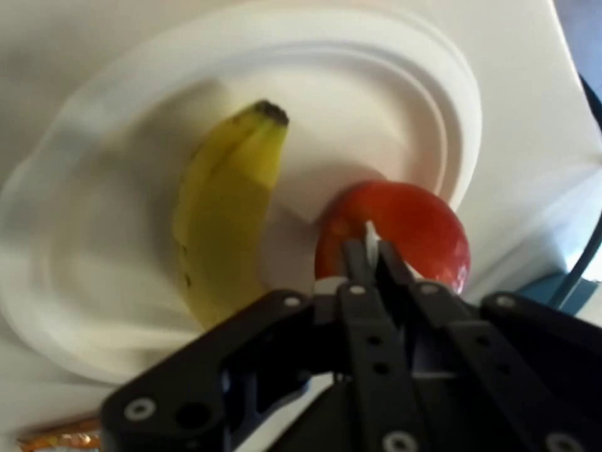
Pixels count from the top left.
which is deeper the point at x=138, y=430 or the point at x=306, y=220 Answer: point at x=306, y=220
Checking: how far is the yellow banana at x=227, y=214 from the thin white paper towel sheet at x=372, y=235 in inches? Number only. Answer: 2.2
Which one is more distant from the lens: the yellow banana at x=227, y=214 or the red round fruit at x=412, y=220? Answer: red round fruit
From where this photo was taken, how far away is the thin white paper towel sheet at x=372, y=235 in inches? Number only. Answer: 7.1
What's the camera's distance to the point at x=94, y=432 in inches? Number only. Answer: 3.0
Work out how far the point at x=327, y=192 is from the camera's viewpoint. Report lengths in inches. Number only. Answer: 8.9
